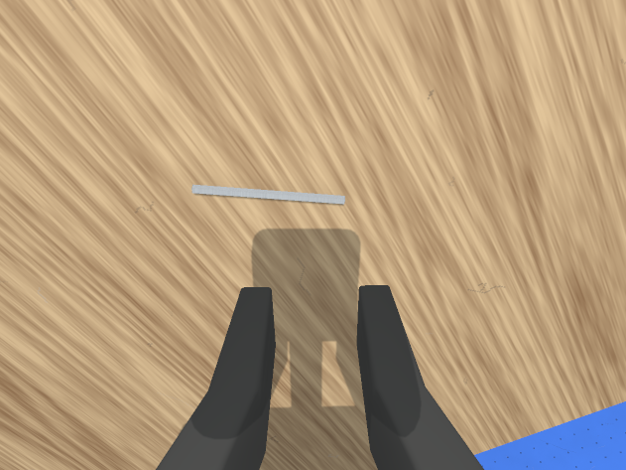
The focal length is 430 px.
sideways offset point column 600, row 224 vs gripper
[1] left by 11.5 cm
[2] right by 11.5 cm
[2] right by 11.5 cm
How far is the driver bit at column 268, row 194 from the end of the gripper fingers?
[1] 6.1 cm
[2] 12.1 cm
[1] 6.1 cm
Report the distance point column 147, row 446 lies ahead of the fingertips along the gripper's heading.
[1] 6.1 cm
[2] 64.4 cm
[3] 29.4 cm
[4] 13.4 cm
[1] 6.1 cm
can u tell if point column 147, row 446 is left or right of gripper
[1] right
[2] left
[2] left
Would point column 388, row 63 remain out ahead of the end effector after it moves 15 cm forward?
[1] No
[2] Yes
[1] No
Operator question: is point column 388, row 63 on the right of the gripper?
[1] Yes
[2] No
[1] Yes
